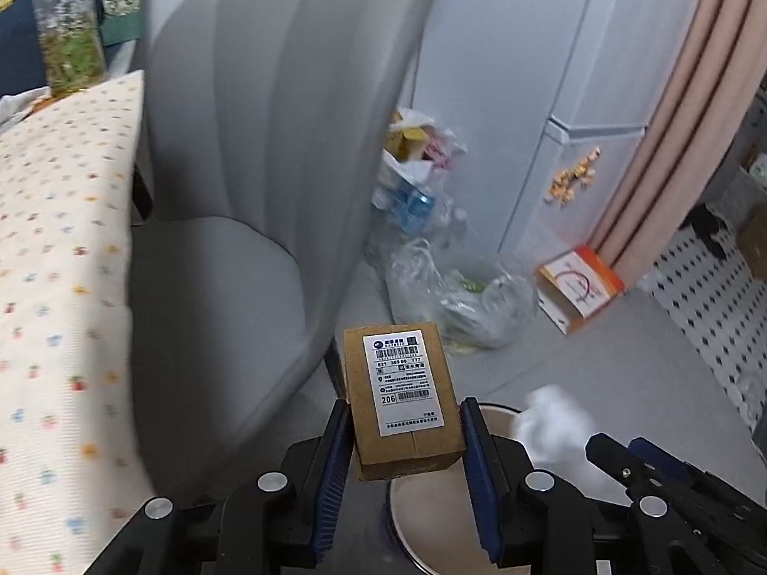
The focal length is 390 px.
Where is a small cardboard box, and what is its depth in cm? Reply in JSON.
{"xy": [405, 413], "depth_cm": 11.2}
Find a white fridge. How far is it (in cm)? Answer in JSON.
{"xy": [558, 25], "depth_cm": 55.4}
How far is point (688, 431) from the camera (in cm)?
95.0
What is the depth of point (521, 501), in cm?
7.5
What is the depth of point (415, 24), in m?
0.284
